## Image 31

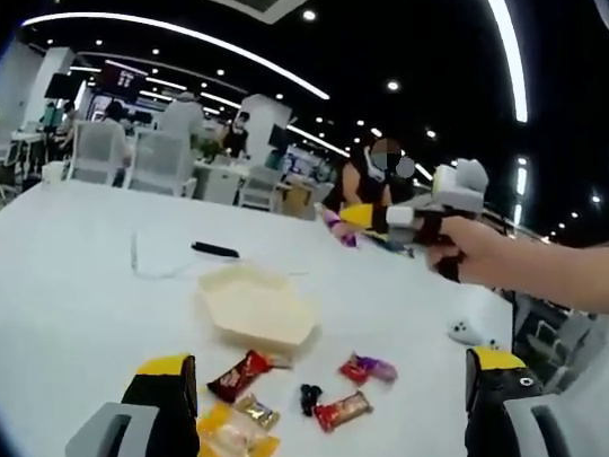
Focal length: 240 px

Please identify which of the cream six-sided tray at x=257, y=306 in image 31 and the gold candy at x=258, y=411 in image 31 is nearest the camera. The gold candy.
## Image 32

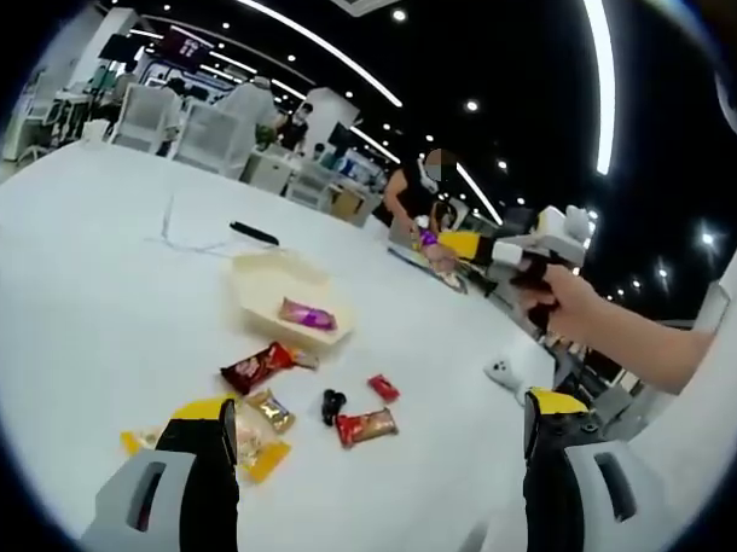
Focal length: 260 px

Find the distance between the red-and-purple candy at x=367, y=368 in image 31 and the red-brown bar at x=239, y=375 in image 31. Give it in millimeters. Approximately 188 millimeters.
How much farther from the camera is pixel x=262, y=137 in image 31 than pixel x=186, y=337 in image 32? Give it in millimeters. 4107 millimeters.
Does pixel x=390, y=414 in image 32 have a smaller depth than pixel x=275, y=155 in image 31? Yes.
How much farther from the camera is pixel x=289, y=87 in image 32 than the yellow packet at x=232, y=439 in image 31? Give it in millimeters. 4477 millimeters.
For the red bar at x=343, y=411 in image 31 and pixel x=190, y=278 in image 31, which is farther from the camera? Pixel x=190, y=278 in image 31.
